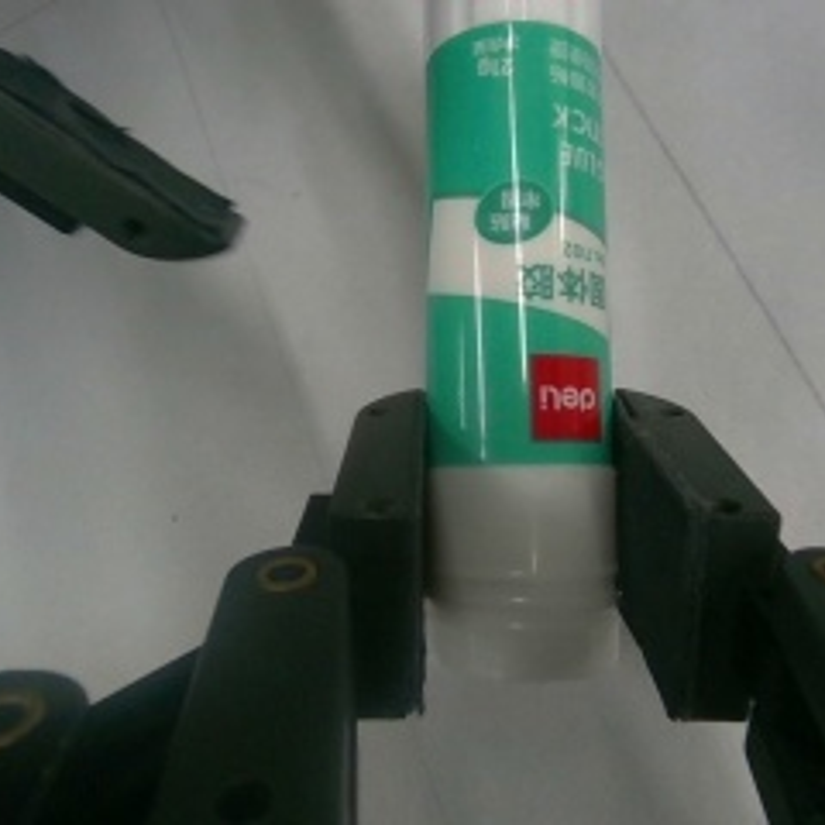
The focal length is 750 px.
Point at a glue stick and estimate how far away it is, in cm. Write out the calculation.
Position in the image: (520, 476)
Endpoints: (430, 341), (605, 338)
Apparent size = √((605 − 430)² + (341 − 338)²) = 175 px
Actual size ≈ 1.9 cm
Distance = focal length × actual size / apparent size = 750 × 1.9 / 175 = 8.1 cm
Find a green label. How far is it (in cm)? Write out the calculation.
Position in the image: (517, 142)
Endpoints: (432, 134), (601, 128)
Apparent size = √((601 − 432)² + (134 − 128)²) = 169 px
Actual size ≈ 1.8 cm
Distance = focal length × actual size / apparent size = 750 × 1.8 / 169 = 8.0 cm
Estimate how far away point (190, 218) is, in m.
0.097
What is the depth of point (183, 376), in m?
0.168
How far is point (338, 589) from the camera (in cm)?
6.4
